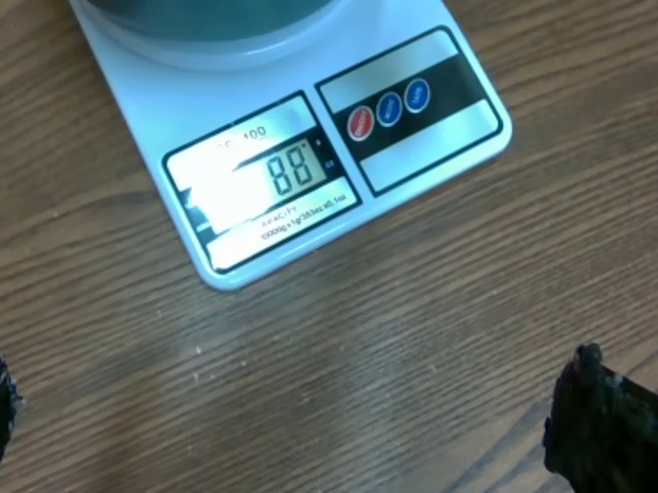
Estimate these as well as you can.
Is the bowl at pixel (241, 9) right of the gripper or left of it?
left
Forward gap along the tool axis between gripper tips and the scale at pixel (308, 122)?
16cm
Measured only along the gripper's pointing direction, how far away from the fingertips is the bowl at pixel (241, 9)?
12cm
